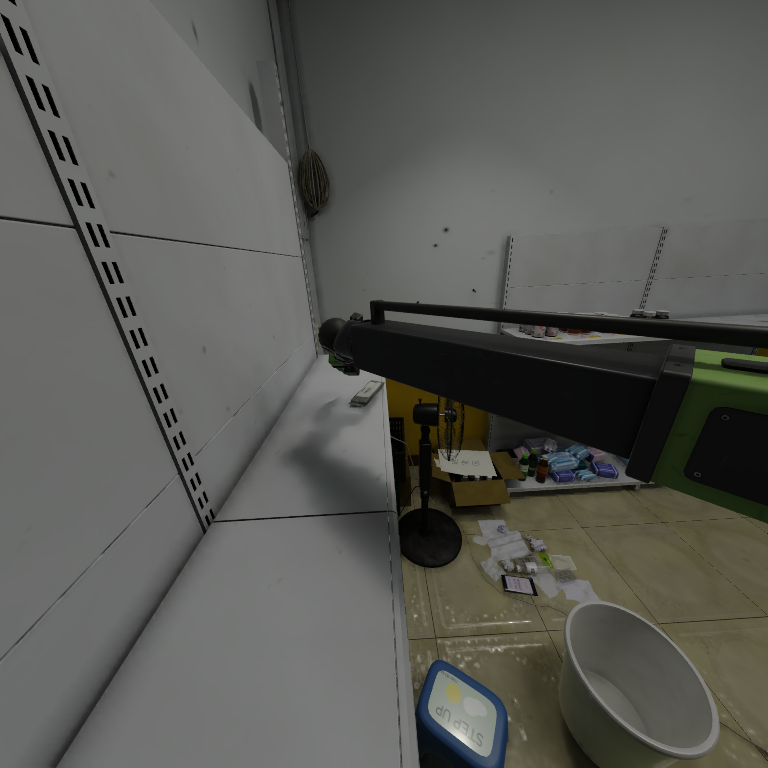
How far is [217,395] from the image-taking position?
487mm

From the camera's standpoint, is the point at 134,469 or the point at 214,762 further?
the point at 134,469

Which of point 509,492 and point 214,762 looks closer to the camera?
point 214,762

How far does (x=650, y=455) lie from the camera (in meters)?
0.217

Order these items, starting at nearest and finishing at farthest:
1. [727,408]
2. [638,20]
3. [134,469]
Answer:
[727,408] < [134,469] < [638,20]

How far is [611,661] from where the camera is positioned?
1060 mm

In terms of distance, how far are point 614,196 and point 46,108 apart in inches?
90.12

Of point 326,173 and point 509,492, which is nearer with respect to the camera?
point 326,173

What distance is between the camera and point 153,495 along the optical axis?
1.124 feet

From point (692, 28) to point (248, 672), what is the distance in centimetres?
279.9

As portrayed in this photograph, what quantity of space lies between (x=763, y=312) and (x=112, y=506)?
3260 millimetres

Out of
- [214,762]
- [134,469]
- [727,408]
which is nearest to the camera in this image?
[727,408]

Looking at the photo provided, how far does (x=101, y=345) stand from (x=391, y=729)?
1.475 ft

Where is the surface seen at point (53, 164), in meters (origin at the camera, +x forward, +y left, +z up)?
(0.252, 0.298, 0.198)

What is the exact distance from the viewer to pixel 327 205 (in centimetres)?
159.3

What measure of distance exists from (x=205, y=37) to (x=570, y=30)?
1.715m

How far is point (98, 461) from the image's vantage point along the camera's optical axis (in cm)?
27.9

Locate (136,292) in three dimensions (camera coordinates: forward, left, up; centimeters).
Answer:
(33.5, 29.7, 11.0)

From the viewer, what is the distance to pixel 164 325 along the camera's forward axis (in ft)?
1.233

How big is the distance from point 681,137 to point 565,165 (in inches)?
24.48

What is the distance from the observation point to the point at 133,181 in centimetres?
34.0

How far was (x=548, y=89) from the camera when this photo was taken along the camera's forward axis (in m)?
1.426

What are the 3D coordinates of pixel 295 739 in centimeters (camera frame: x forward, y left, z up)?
(23.4, 7.4, -29.7)
